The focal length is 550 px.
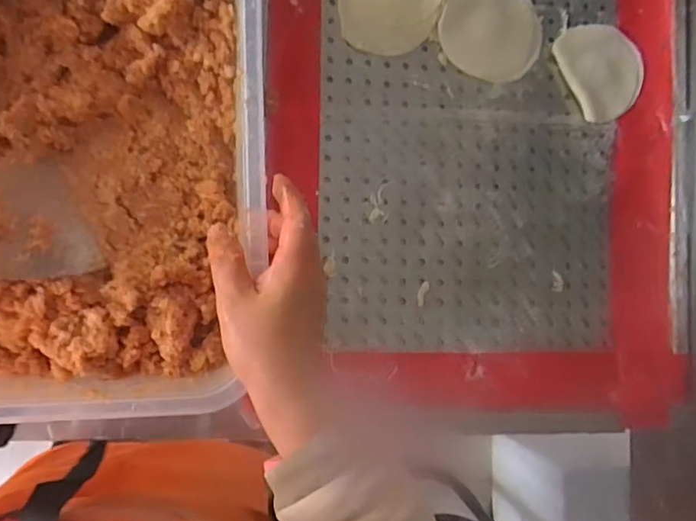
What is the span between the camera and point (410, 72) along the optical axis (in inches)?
19.28

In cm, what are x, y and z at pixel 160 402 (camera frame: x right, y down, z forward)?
(-11.3, 8.5, 32.8)

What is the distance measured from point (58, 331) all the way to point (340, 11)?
344 millimetres

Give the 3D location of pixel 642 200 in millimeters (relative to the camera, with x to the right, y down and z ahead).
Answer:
(263, -54, 506)

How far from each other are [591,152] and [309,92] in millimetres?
260

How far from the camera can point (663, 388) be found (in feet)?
1.64

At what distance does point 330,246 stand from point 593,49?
287 millimetres

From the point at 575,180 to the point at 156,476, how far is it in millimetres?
480

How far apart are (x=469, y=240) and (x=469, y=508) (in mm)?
829

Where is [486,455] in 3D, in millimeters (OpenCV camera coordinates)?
(308, 435, 1245)

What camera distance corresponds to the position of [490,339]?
1.602 feet

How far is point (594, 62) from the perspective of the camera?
0.49 meters

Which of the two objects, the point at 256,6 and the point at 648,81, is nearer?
the point at 256,6

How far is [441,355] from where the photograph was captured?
47.5 centimetres

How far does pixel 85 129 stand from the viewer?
40.4cm

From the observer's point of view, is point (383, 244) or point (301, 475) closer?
point (301, 475)

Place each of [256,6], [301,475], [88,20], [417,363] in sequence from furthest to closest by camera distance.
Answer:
[417,363], [88,20], [256,6], [301,475]

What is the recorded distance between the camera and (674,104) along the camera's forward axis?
50.8 centimetres

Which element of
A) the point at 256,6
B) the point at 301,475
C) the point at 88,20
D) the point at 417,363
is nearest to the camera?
the point at 301,475

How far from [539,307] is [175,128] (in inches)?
13.52

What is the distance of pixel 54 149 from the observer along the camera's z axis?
1.287ft

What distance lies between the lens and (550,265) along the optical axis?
1.633ft
